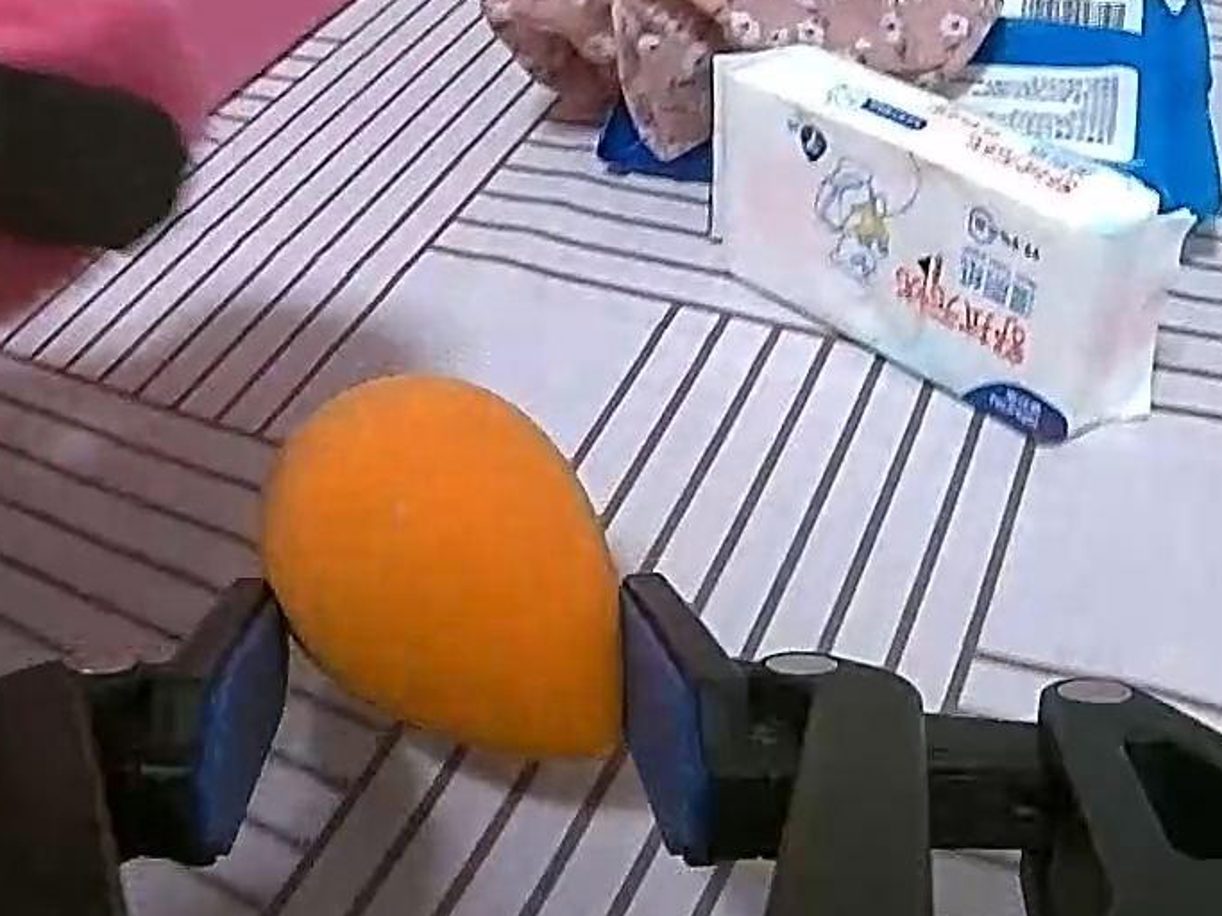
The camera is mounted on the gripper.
If the gripper traveled in a straight line from the camera to each object, which trip would be shorter, the white tissue pack or the orange ball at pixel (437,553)?
the orange ball
A person stands across from the camera looking straight at it. To that person, is the orange ball on the left or right side of the white tissue pack?
right
Which of the orange ball or the white tissue pack could the wrist camera touch with a shorter straight move?
the orange ball
Picture a shutter sliding up over the image from the bottom. Which gets covered first: the white tissue pack or the orange ball?
the orange ball
Rotating the picture 90 degrees counterclockwise, which would sit farther left, the white tissue pack or the orange ball?
the white tissue pack
To keep the white tissue pack in the shot while discarding one half, right or left, which half goes?
left
